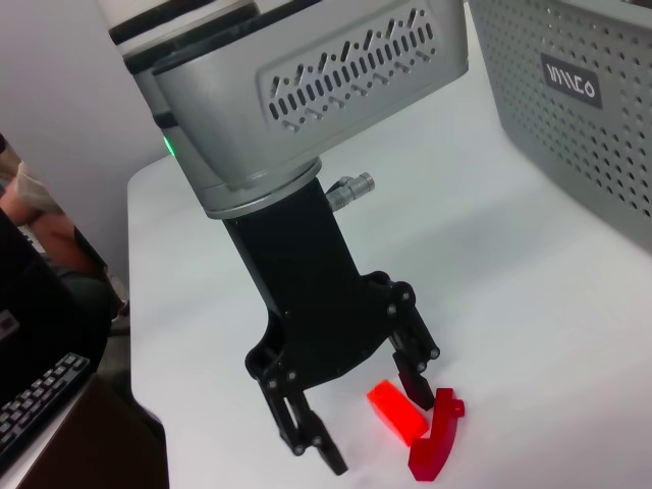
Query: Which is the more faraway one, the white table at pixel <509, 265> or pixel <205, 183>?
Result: When the white table at pixel <509, 265> and pixel <205, 183> are compared by camera distance, the farther is the white table at pixel <509, 265>.
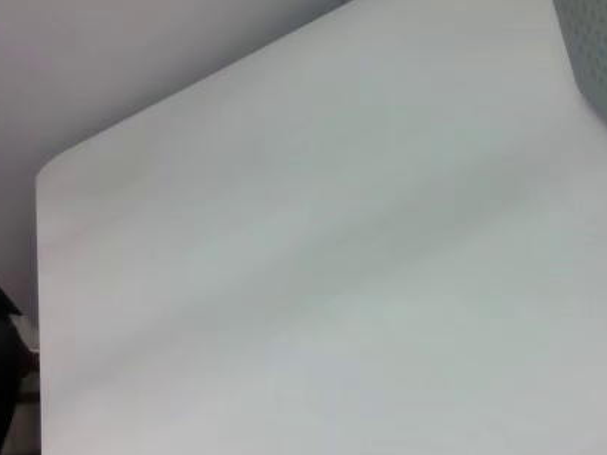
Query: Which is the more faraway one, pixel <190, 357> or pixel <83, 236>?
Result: When pixel <190, 357> and pixel <83, 236> are compared by camera distance, the farther is pixel <83, 236>.
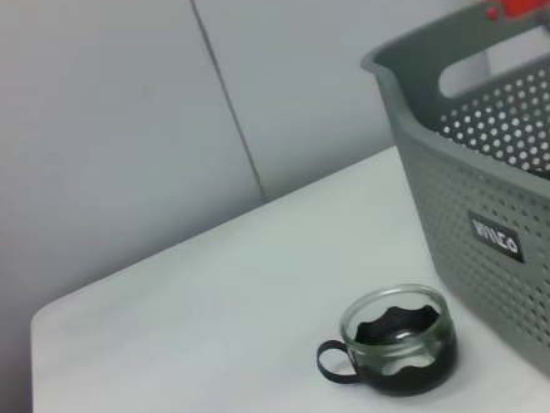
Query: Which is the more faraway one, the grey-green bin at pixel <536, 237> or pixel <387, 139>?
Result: When the grey-green bin at pixel <536, 237> and pixel <387, 139> are compared by camera distance, the farther is pixel <387, 139>.
